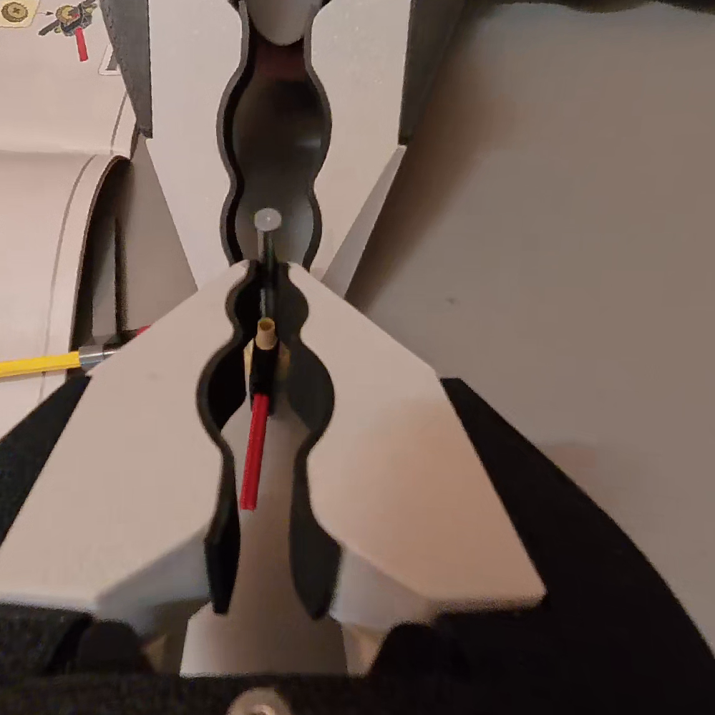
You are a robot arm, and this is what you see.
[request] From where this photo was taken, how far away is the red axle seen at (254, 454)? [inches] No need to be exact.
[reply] 6 in
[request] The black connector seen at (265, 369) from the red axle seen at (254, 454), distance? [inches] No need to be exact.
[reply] 1 in
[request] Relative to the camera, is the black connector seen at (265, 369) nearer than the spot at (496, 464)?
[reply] no
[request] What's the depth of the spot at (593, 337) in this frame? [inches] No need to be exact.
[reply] 8 in
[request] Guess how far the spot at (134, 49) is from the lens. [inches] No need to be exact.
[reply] 5 in
